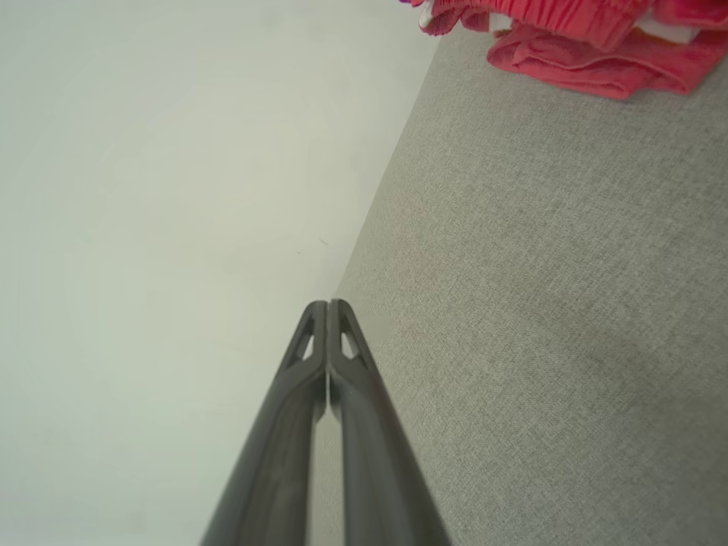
What's the camera depth reading for pixel 475,456? Roughly is fine. Maybe 20 centimeters.
What depth does the camera see pixel 632,359 at? Roughly is fine. The depth is 15 centimeters.
Between pixel 506,302 and pixel 582,373, what's closest to the camera? Pixel 582,373 is in front.
Does the camera see pixel 565,500 from a shorter distance than pixel 401,341? yep
